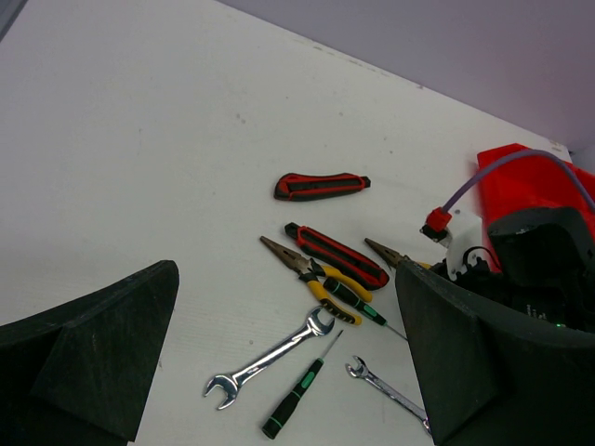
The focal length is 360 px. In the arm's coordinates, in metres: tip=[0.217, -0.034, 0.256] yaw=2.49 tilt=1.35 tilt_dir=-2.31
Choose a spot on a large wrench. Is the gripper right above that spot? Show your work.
Large wrench: pixel (232, 381)
Spot straight below the gripper: (198, 349)
Error right in the picture ≈ 0.038 m
Error up in the picture ≈ -0.030 m
Picture right, in the arm's axes = (cos(yaw), sin(yaw)) = (cos(2.49), sin(2.49)) = (-0.795, 0.606)
Picture up, in the arm's axes = (-sin(yaw), cos(yaw)) = (-0.606, -0.795)
Move = error right × picture right + error up × picture up = 0.038 × (-0.795, 0.606) + (-0.030) × (-0.606, -0.795) = (-0.012, 0.047) m
New position = tip + move = (0.217, -0.034) + (-0.012, 0.047) = (0.205, 0.013) m
Length of the move = √((-0.012)² + 0.047²) = 0.049 m
Lined up (within 0.02 m)? 0.049 ≥ 0.02, so no
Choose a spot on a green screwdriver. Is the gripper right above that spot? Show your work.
Green screwdriver: pixel (284, 411)
Spot straight below the gripper: (198, 349)
Error right in the picture ≈ 0.092 m
Error up in the picture ≈ -0.058 m
Picture right, in the arm's axes = (cos(yaw), sin(yaw)) = (cos(2.49), sin(2.49)) = (-0.795, 0.606)
Picture up, in the arm's axes = (-sin(yaw), cos(yaw)) = (-0.606, -0.795)
Move = error right × picture right + error up × picture up = 0.092 × (-0.795, 0.606) + (-0.058) × (-0.606, -0.795) = (-0.038, 0.102) m
New position = tip + move = (0.217, -0.034) + (-0.038, 0.102) = (0.179, 0.068) m
Length of the move = √((-0.038)² + 0.102²) = 0.109 m
Lined up (within 0.02 m)? 0.109 ≥ 0.02, so no
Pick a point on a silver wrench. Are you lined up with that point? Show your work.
Silver wrench: pixel (363, 372)
Spot straight below the gripper: (198, 349)
Error right in the picture ≈ 0.195 m
Error up in the picture ≈ -0.016 m
Picture right, in the arm's axes = (cos(yaw), sin(yaw)) = (cos(2.49), sin(2.49)) = (-0.795, 0.606)
Picture up, in the arm's axes = (-sin(yaw), cos(yaw)) = (-0.606, -0.795)
Move = error right × picture right + error up × picture up = 0.195 × (-0.795, 0.606) + (-0.016) × (-0.606, -0.795) = (-0.145, 0.131) m
New position = tip + move = (0.217, -0.034) + (-0.145, 0.131) = (0.072, 0.097) m
Length of the move = √((-0.145)² + 0.131²) = 0.195 m
Lined up (within 0.02 m)? 0.195 ≥ 0.02, so no
